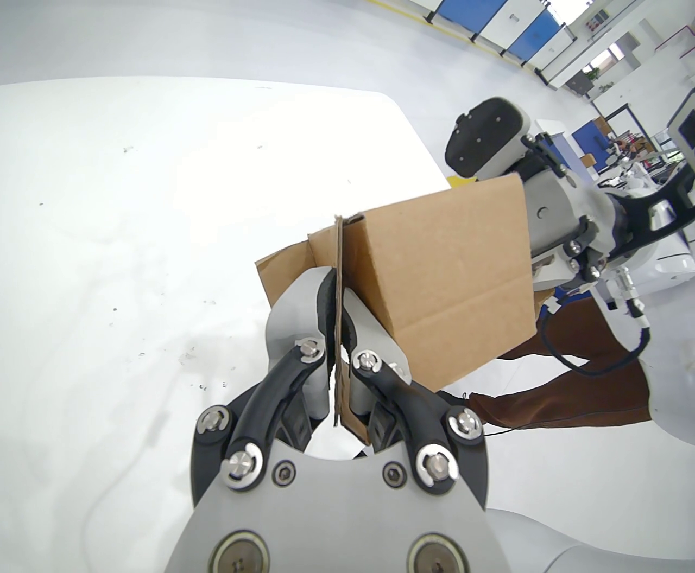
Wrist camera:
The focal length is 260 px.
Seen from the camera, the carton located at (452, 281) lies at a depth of 0.10 metres.
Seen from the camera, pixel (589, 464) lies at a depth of 1.71 metres.
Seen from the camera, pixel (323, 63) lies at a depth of 1.76 metres.
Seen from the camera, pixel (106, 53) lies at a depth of 1.02 metres.
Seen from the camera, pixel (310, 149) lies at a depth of 0.45 metres.
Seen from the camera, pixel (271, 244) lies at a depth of 0.35 metres.
